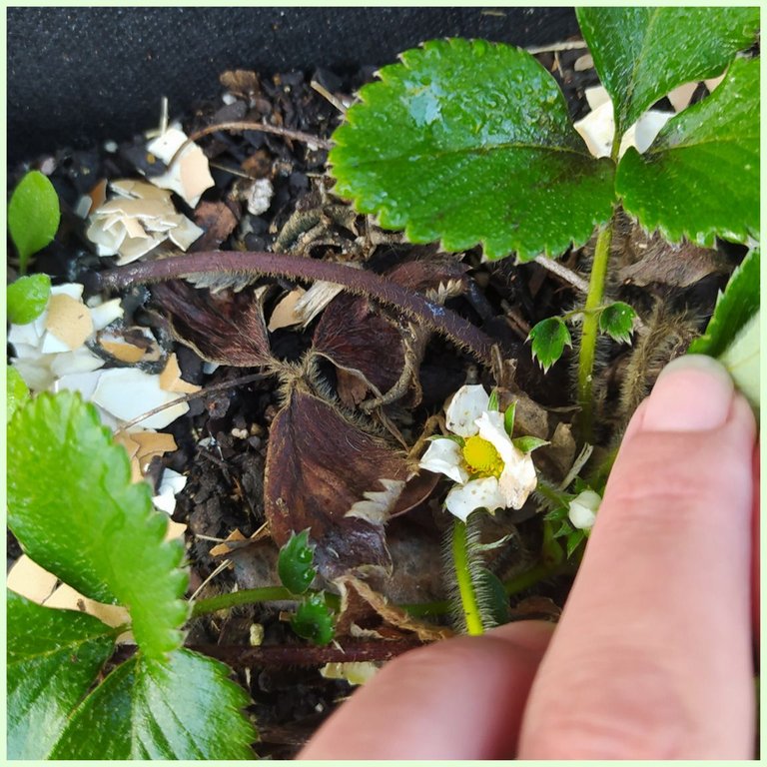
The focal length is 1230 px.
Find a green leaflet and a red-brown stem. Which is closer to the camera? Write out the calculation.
Green leaflet: pixel (471, 153), depth ~ 18.3 cm
Red-brown stem: pixel (309, 272), depth ~ 20.7 cm
Comparison: 18.3 < 20.7
Answer: green leaflet
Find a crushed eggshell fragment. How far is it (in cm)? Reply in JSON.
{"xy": [183, 166], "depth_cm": 23.3}
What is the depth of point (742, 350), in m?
0.170
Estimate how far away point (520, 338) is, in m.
0.213
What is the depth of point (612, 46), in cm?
18.7
